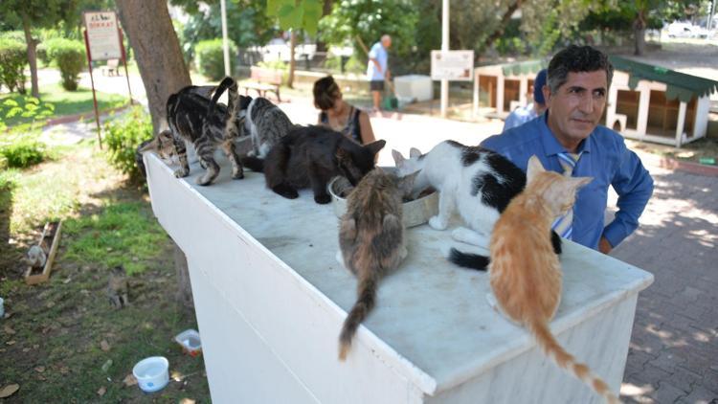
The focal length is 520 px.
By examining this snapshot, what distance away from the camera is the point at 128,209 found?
26.4 feet

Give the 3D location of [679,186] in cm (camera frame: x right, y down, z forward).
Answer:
(514, -25, 829)

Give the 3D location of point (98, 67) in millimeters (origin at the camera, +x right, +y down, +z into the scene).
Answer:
(-12931, -6667, 25578)

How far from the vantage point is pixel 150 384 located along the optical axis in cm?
430

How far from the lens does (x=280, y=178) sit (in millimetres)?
2605

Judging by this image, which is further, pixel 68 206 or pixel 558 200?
pixel 68 206

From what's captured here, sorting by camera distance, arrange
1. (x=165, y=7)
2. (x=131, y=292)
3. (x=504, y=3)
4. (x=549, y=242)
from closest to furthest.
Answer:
(x=549, y=242), (x=165, y=7), (x=131, y=292), (x=504, y=3)

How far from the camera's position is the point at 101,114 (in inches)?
568

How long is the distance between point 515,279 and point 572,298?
25cm

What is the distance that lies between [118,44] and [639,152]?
10.6 meters

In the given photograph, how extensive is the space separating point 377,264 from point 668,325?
4.40 meters

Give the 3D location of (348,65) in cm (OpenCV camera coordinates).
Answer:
(-37, -497, 1881)

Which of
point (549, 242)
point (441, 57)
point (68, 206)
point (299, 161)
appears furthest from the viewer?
point (441, 57)

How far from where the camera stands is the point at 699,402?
3.90 m

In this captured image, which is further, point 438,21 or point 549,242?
point 438,21

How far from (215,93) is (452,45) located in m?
17.4

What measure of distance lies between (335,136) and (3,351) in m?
4.38

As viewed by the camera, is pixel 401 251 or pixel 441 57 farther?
pixel 441 57

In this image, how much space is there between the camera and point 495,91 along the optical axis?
1334cm

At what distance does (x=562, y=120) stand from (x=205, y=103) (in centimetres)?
191

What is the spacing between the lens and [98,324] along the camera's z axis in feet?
17.4

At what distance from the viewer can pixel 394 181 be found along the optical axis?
1992 mm

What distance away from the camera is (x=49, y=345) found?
4.98 meters
